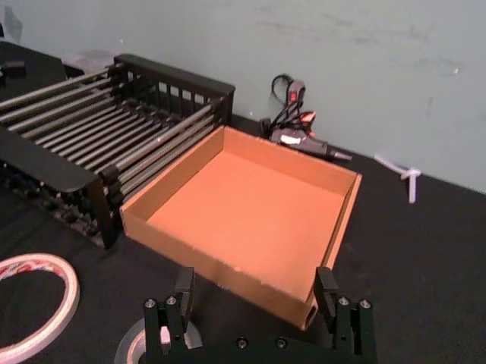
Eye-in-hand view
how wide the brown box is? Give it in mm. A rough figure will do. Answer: ~200mm
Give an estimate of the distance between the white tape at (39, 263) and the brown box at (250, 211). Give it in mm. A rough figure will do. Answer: ~216mm
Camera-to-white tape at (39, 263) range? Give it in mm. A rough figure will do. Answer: ~271mm
